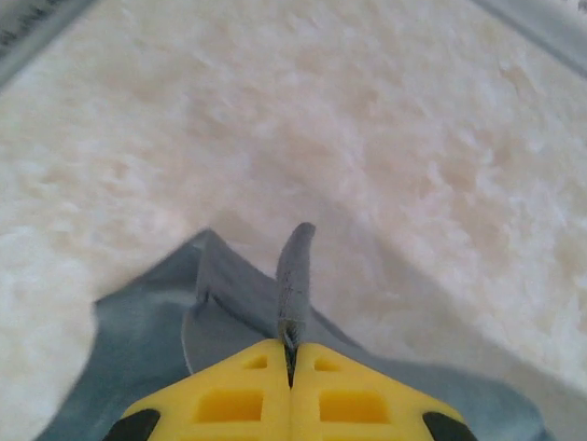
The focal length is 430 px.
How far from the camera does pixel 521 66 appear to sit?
1.477 ft

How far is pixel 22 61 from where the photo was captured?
12.94 inches

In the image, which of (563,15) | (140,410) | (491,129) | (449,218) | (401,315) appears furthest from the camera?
(563,15)

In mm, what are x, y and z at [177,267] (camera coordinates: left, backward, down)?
(84, -308, 34)

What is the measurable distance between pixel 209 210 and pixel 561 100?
391mm

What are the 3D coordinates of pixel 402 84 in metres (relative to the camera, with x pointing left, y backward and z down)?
(-0.105, -0.406, -0.131)

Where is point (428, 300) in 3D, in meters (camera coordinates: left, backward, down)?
(-0.111, -0.351, 0.065)

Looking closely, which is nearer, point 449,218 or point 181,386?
point 181,386

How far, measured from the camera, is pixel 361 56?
15.87 inches

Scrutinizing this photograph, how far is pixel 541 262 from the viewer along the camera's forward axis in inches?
15.23

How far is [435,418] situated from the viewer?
2.48 inches

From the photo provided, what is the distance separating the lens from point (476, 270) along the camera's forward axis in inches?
14.52

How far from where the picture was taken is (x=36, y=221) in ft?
0.975

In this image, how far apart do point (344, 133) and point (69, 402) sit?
29.1 cm

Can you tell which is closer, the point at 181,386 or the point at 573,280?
the point at 181,386

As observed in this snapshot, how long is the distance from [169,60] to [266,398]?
346 millimetres

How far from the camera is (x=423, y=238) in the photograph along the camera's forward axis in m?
0.365

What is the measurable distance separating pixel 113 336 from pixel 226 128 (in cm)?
18.1

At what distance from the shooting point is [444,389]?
0.323 m

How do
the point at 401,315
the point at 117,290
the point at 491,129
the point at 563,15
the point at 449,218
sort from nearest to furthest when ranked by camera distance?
1. the point at 117,290
2. the point at 401,315
3. the point at 449,218
4. the point at 491,129
5. the point at 563,15

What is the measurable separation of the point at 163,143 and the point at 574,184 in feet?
1.296

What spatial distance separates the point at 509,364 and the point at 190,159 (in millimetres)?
311

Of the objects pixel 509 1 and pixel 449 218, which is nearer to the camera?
pixel 449 218
